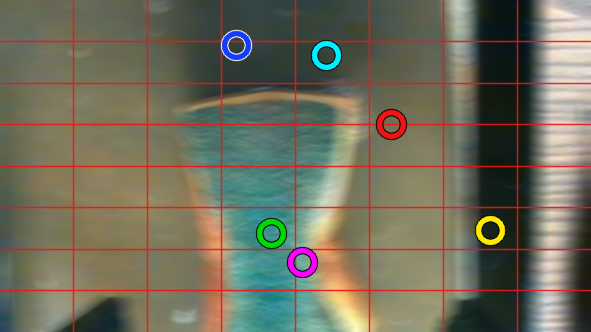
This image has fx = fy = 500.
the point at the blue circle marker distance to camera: 17cm
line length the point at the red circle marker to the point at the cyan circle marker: 3cm
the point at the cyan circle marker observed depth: 18cm
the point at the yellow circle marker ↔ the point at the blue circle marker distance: 11cm
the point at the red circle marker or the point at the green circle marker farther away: the point at the red circle marker
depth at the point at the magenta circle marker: 15cm
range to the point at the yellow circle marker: 17cm
